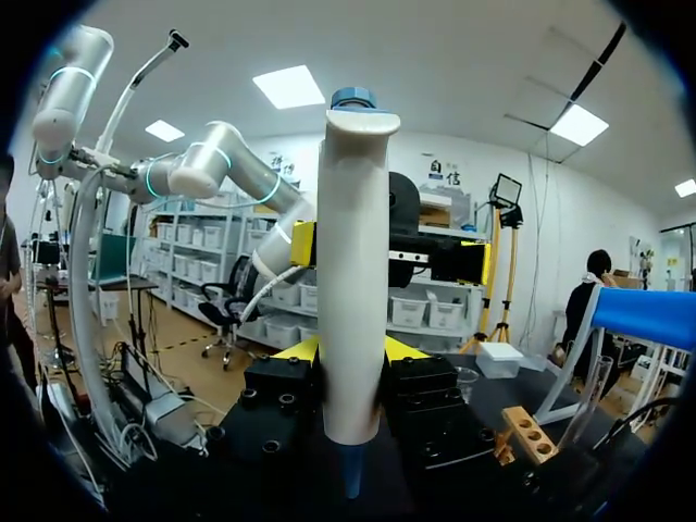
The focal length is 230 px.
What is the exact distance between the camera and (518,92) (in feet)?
4.098

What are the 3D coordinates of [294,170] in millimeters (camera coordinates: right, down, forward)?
(-732, -1048, 2687)

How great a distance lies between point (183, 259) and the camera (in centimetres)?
241.1

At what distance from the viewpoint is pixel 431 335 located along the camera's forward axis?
1.995 meters

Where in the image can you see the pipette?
(350, 273)

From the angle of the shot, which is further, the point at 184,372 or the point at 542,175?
the point at 542,175

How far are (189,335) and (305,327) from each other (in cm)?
133.1

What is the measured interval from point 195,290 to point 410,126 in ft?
11.051

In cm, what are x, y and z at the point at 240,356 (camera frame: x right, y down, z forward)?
(-103.8, 95.2, 180.2)

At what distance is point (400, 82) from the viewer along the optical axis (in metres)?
1.616

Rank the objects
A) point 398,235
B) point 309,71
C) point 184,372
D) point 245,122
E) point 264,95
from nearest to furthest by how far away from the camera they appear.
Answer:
1. point 398,235
2. point 184,372
3. point 309,71
4. point 264,95
5. point 245,122

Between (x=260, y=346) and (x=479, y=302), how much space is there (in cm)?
223.7

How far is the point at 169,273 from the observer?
2.464 m

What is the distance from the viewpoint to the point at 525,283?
199.9 cm

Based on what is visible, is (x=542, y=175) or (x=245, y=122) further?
(x=245, y=122)

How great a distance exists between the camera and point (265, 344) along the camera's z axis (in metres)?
2.033

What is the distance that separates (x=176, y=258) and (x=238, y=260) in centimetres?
137.8

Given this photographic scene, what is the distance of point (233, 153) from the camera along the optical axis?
454mm
